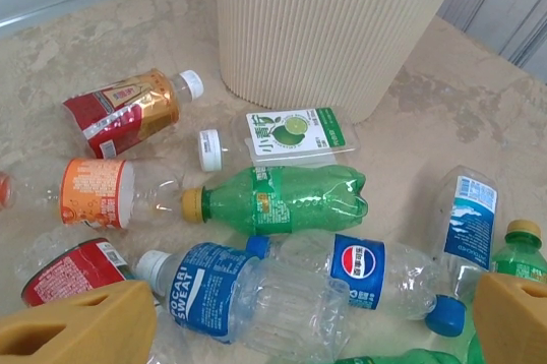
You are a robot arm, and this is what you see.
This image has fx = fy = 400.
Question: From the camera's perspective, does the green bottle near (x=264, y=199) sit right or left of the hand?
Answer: left

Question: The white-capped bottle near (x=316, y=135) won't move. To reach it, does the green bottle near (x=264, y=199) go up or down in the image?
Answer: up

